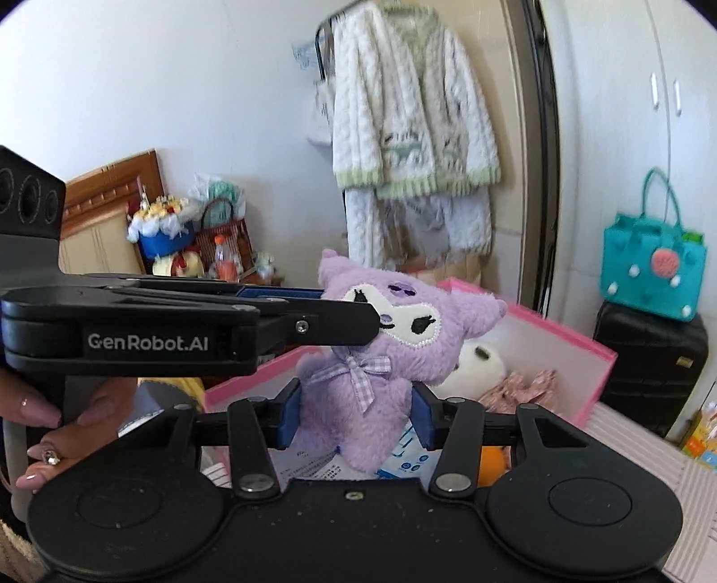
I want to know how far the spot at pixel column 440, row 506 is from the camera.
The depth is 52 mm.

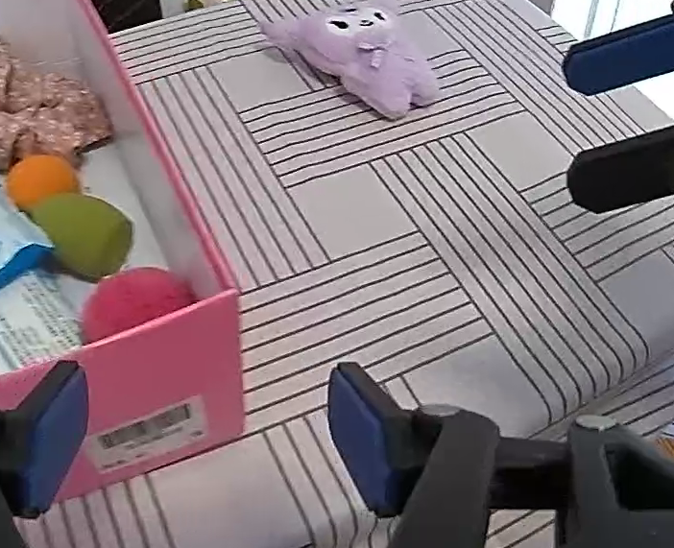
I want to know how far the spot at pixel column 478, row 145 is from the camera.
The depth is 445 mm.

